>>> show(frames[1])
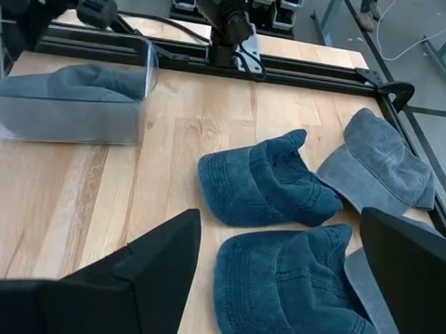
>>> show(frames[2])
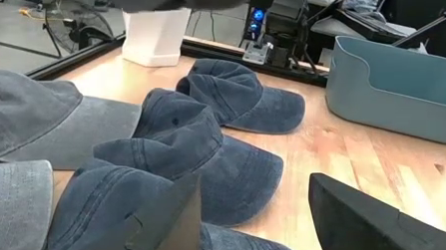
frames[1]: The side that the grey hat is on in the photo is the right.
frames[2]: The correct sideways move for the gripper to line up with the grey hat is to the left.
